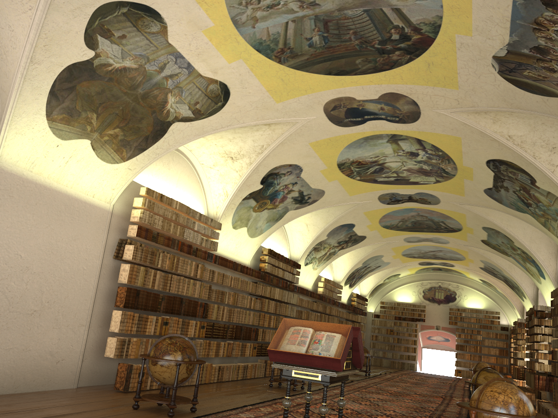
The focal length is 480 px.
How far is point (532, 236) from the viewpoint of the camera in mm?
18509

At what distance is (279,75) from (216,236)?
594 centimetres

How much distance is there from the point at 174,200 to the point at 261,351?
26.7 ft

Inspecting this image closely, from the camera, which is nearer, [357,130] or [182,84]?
[182,84]

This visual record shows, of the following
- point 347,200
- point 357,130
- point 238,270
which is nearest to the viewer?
point 357,130

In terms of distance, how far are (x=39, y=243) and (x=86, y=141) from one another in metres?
2.29

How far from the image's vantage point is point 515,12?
7.36m

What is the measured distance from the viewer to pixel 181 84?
10.4 metres

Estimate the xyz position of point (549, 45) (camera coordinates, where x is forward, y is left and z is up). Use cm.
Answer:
(761, -425, 273)

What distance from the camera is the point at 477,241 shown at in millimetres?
23403

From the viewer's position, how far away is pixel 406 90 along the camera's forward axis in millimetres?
11099

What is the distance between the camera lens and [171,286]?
1289 centimetres

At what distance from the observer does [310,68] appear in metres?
10.7

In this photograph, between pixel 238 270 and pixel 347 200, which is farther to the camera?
pixel 347 200

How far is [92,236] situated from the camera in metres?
11.0

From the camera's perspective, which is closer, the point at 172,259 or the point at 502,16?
the point at 502,16

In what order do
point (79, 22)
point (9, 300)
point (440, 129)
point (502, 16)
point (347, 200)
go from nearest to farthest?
point (502, 16) → point (79, 22) → point (9, 300) → point (440, 129) → point (347, 200)

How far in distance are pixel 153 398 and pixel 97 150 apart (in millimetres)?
5305

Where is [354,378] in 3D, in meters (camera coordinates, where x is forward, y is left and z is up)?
(22.21, -3.47, -7.36)

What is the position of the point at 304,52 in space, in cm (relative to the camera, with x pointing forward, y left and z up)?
(1012, -53, 348)

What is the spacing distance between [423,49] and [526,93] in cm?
213

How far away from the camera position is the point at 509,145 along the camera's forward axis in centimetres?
1172

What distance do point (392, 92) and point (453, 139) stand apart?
2699mm
